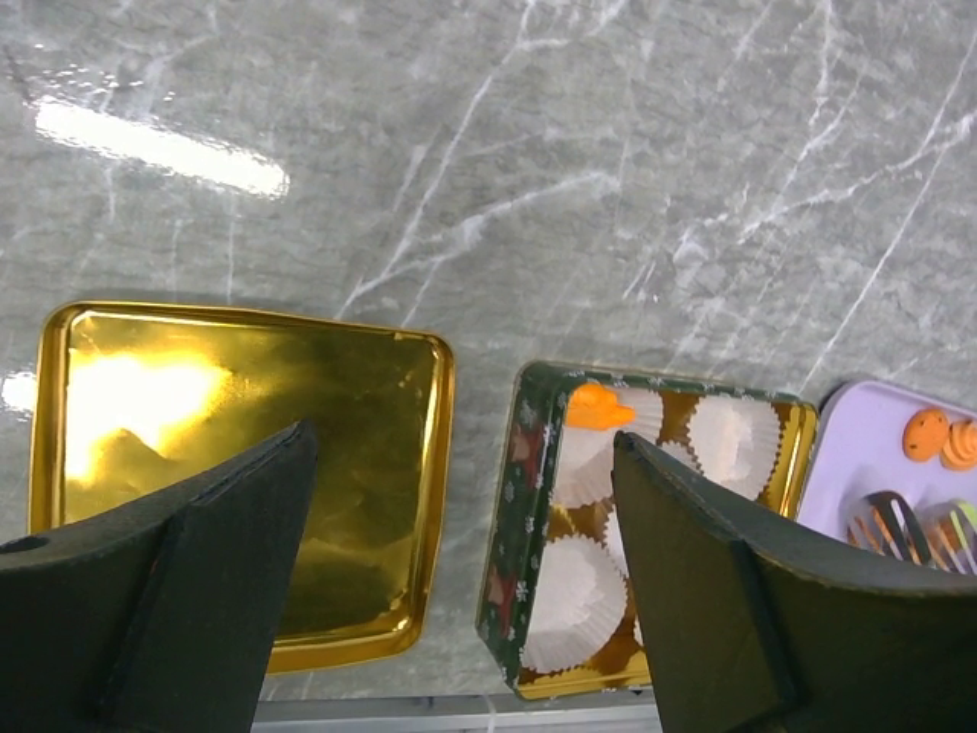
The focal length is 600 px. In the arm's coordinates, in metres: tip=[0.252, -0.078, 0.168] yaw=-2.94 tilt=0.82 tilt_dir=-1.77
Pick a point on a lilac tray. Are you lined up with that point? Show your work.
Lilac tray: at (860, 458)
Going straight down, the gripper lands at: (354, 364)
Gap right in the image: about 0.367 m
Gap up in the image: about -0.087 m
Image right, in the arm's axes = (cos(yaw), sin(yaw)) = (cos(-2.94), sin(-2.94)) = (-0.980, -0.200)
Image up, in the arm's axes = (-sin(yaw), cos(yaw)) = (0.200, -0.980)
Move = gap right * image right + gap up * image up = 0.367 * (-0.980, -0.200) + (-0.087) * (0.200, -0.980) = (-0.377, 0.012) m
Target = tip + move = (0.252, -0.078) + (-0.377, 0.012) = (-0.125, -0.066) m
Distance to move = sqrt((-0.377)^2 + 0.012^2) = 0.377 m
Lined up (within 0.02 m)? 0.377 >= 0.02, so no
